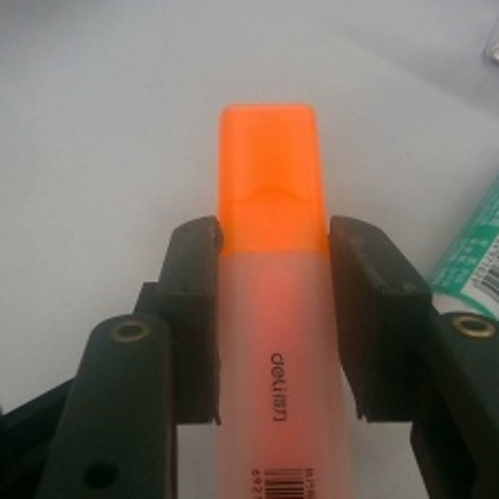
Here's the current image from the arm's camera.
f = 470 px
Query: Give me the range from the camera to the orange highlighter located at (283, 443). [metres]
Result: 0.086 metres.
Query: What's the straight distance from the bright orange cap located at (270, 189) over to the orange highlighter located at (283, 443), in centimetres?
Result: 5.2 centimetres.
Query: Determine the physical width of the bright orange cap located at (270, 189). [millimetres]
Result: 23 millimetres.
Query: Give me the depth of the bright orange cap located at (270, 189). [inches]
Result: 4.1 inches.
